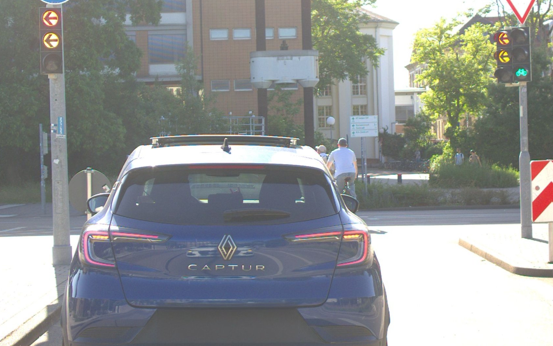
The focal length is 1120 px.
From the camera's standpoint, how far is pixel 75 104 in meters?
52.6

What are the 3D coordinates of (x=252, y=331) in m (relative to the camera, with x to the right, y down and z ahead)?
(-0.12, 0.80, 5.70)

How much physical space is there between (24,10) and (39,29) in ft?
4.32

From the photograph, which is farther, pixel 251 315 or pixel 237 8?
pixel 237 8

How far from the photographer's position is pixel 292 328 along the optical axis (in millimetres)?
5722

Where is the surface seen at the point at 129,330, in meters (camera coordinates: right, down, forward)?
(-0.74, 0.79, 5.68)

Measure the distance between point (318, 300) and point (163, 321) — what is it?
80 cm

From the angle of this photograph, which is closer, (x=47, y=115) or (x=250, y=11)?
(x=47, y=115)

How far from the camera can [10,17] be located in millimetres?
49999

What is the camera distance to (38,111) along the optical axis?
167ft

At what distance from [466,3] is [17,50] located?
31.4 metres

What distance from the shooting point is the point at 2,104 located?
5074 cm

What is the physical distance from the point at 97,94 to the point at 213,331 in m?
47.8

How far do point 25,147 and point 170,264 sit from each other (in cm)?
5271

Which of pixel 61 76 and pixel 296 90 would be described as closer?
pixel 61 76

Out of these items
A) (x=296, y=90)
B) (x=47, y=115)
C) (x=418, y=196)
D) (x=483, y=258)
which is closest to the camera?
(x=483, y=258)

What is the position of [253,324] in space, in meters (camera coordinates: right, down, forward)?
(-0.12, 0.77, 5.70)

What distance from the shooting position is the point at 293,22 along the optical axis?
261 feet

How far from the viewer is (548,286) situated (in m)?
12.7

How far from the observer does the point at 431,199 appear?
130 feet

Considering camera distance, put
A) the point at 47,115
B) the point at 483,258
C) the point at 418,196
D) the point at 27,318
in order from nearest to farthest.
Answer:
the point at 27,318, the point at 483,258, the point at 418,196, the point at 47,115

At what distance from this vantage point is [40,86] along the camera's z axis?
2037 inches

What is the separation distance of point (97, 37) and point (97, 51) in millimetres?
962
